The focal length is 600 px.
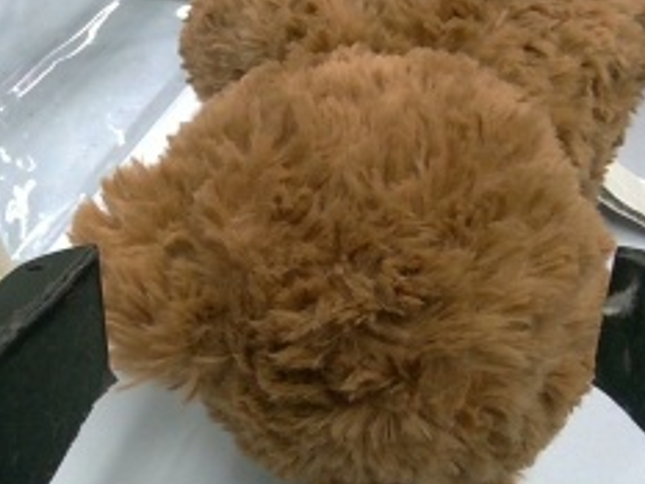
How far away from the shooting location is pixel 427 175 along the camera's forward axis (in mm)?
132

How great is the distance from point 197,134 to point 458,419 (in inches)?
3.69

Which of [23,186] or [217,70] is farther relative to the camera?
[23,186]

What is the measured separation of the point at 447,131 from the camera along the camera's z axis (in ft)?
0.45

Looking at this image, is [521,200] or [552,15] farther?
[552,15]

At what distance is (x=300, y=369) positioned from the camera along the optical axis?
13.4 cm

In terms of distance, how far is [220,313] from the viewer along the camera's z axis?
14.3 cm

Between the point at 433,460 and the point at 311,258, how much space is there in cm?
5.3

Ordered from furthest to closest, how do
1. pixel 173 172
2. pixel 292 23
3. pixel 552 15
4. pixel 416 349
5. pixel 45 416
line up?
pixel 292 23 > pixel 552 15 > pixel 173 172 > pixel 416 349 > pixel 45 416

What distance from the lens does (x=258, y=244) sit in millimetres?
134

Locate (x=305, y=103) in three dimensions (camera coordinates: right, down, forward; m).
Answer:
(-0.004, -0.034, 0.146)

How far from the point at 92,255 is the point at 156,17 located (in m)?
0.35

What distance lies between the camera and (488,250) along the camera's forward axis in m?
0.13

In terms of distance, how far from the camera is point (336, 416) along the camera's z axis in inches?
5.24

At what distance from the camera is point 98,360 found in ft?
0.31

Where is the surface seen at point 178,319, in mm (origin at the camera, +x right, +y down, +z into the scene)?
(-34, 18, 142)

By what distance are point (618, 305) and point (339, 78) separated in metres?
0.09

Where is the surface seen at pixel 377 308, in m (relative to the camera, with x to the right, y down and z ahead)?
(0.011, 0.014, 0.126)

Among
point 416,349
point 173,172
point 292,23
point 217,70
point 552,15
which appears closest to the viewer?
point 416,349

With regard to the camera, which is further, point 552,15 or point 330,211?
point 552,15

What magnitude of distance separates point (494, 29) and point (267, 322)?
107 mm

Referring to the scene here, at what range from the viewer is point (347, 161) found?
0.13 meters
